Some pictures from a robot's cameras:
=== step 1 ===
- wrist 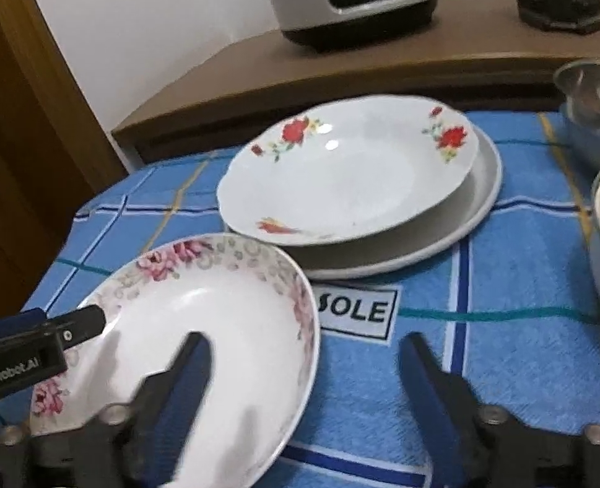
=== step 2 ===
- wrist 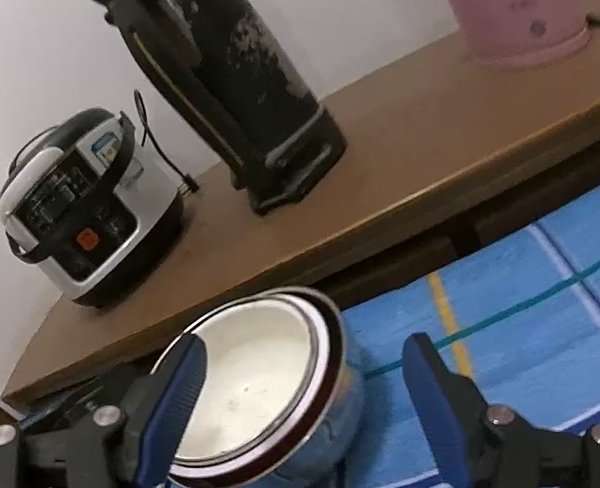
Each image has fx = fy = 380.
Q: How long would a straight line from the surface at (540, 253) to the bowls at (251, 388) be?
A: Approximately 7.7 inches
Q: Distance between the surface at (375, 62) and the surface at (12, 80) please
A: Approximately 27.9 inches
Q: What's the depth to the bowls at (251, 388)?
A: Approximately 8.6 inches
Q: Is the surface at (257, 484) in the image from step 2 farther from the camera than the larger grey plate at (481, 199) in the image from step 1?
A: No
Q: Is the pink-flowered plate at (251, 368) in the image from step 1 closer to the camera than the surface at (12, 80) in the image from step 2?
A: Yes
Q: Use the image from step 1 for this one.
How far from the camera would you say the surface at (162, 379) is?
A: Approximately 3.5 inches
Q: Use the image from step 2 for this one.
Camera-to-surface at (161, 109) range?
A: Approximately 23.7 inches
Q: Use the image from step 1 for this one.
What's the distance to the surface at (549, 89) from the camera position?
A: Approximately 10.6 inches
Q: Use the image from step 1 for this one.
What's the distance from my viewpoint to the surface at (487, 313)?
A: Approximately 6.3 inches
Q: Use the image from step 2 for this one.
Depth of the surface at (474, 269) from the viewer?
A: Approximately 8.7 inches
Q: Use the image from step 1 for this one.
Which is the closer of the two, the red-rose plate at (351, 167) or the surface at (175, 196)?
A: The red-rose plate at (351, 167)
